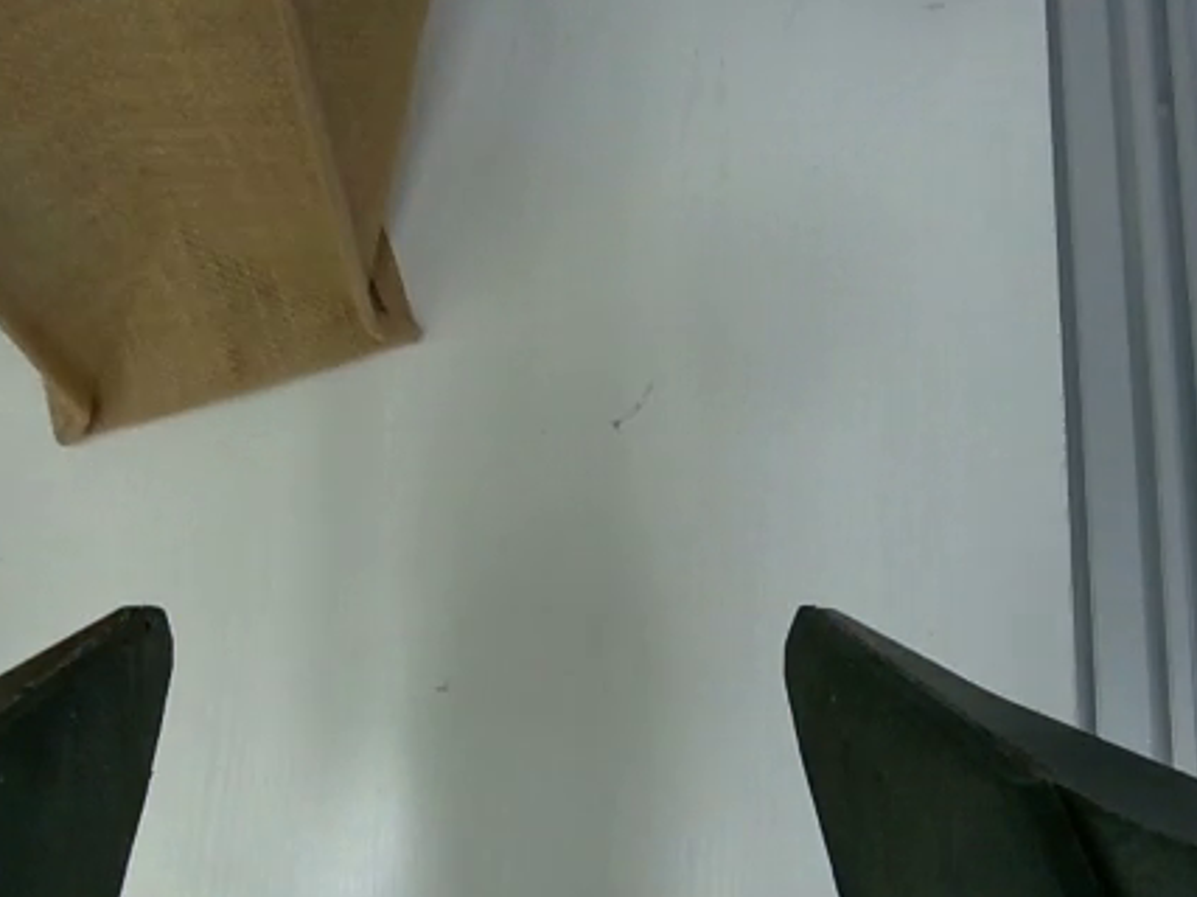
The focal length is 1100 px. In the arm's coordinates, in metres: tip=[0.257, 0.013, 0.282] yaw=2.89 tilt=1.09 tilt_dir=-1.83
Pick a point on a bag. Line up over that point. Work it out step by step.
Bag: at (102, 43)
Spot straight below the gripper: (480, 702)
Gap right in the picture ≈ -0.086 m
Gap up in the picture ≈ 0.146 m
Picture right, in the arm's axes = (cos(yaw), sin(yaw)) = (cos(2.89), sin(2.89)) = (-0.969, 0.249)
Picture up, in the arm's axes = (-sin(yaw), cos(yaw)) = (-0.249, -0.969)
Move = gap right × picture right + gap up × picture up = -0.086 × (-0.969, 0.249) + 0.146 × (-0.249, -0.969) = (0.047, -0.163) m
New position = tip + move = (0.257, 0.013) + (0.047, -0.163) = (0.304, -0.150) m
Distance to move = √(0.047² + (-0.163)²) = 0.170 m
Lined up to begin with (within 0.02 m)? 0.170 ≥ 0.02, so no
